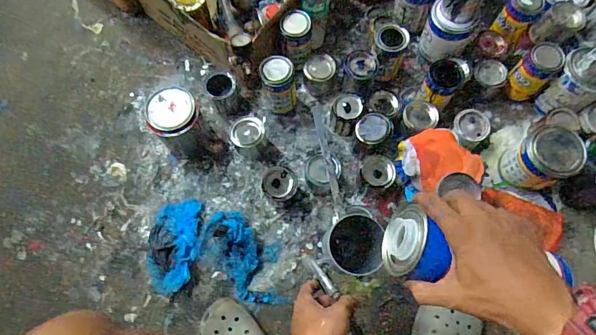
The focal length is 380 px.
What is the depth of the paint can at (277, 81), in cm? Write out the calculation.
Endpoints: (276, 55), (279, 114)
Physical span ≈ 12.9 cm
Span in pixels = √((279 − 276)² + (114 − 55)²) = 59 px
Depth = focal length × physical span / span in pixels = 380 × 12.9 / 59 = 83.1 cm
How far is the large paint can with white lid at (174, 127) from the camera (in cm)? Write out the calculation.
Endpoints: (177, 87), (178, 157)
Physical span ≈ 14.8 cm
Span in pixels = √((178 − 177)² + (157 − 87)²) = 70 px
Depth = focal length × physical span / span in pixels = 380 × 14.8 / 70 = 80.3 cm
